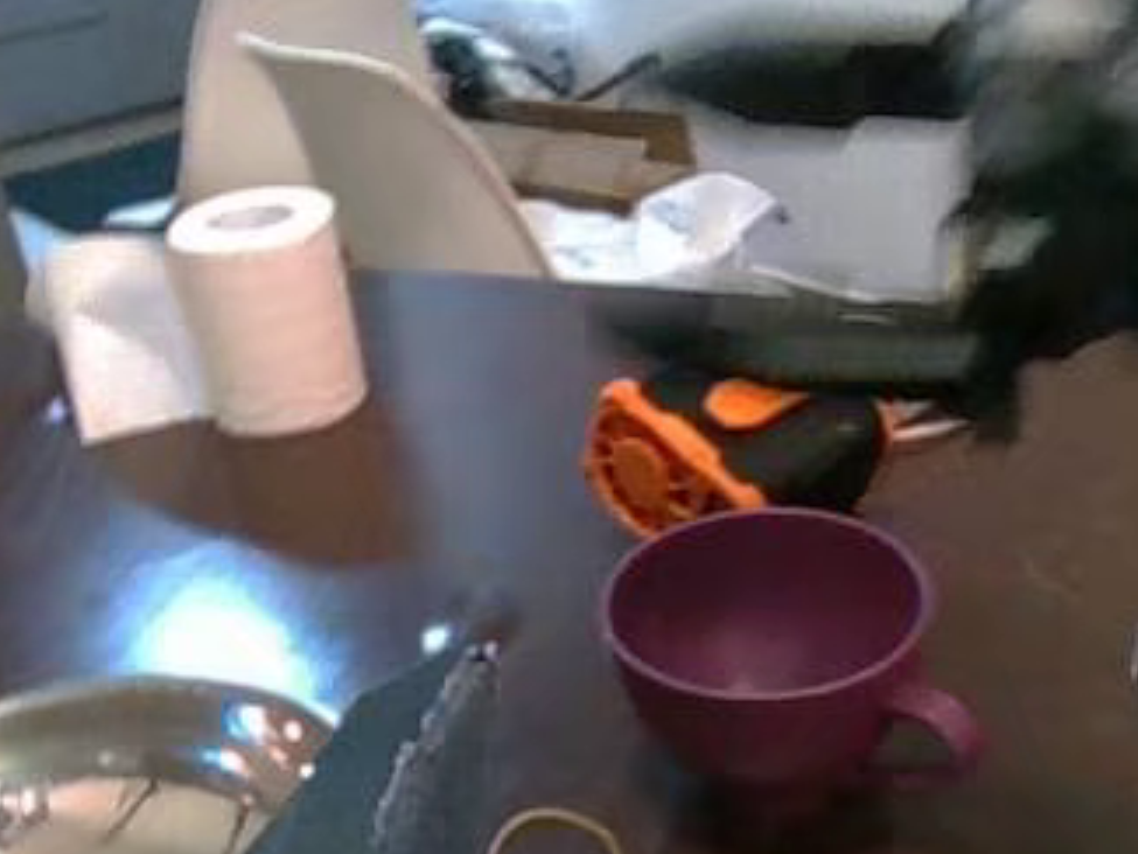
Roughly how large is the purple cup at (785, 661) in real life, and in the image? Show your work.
Physical span ~ 8.7 cm
Edge pixels: (637, 711), (930, 614)
Apparent span = sqrt((930 - 637)**2 + (711 - 614)**2) = 309 px
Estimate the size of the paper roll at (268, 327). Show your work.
Physical span ~ 11.6 cm
Edge pixels: (244, 194), (287, 432)
Apparent span = sqrt((287 - 244)**2 + (432 - 194)**2) = 242 px
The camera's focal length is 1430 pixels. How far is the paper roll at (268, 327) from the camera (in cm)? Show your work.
Depth = focal length * physical span / apparent span = 1430 * 11.6 / 242 = 68.5 cm
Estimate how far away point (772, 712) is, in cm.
38.1
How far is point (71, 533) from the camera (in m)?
0.61
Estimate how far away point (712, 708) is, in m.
0.39
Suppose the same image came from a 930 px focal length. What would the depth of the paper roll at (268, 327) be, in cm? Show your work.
Depth = focal length * physical span / apparent span = 930 * 11.6 / 242 = 44.6 cm
